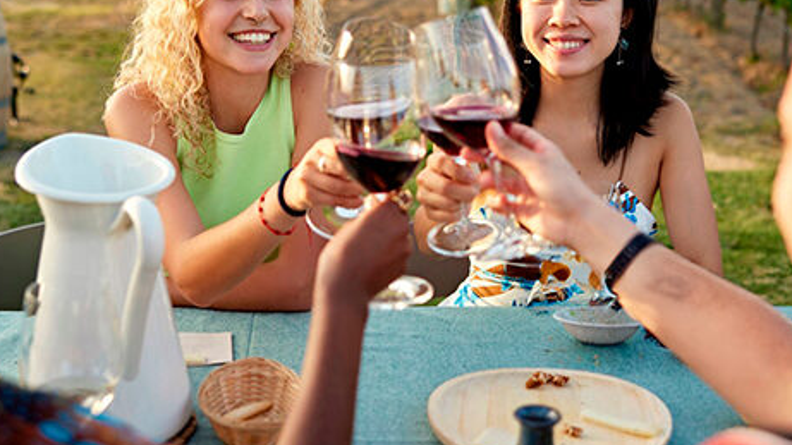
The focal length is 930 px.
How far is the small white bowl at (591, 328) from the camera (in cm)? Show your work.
Opposite edges: (555, 321), (639, 323)
Real size ~ 19.0 cm
Size in the image = sqrt((639 - 555)**2 + (323 - 321)**2) = 84 px
Depth = focal length * real size / size in the image = 930 * 19.0 / 84 = 210.4 cm
